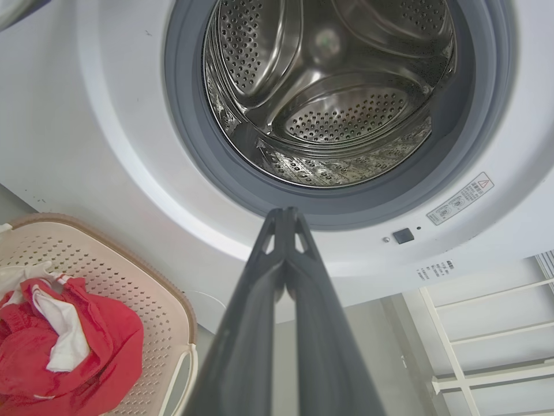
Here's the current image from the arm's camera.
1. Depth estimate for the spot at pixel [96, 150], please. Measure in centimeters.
Depth: 35.8 centimeters.
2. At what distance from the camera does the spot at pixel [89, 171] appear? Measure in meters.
0.381 meters from the camera.
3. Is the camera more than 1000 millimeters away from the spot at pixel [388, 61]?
No
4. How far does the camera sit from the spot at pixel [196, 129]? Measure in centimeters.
The camera is 34.0 centimeters from the spot at pixel [196, 129].
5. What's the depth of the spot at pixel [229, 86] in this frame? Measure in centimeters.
Around 69.8 centimeters.
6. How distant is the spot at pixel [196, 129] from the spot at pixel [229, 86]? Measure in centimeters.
Roughly 41.2 centimeters.
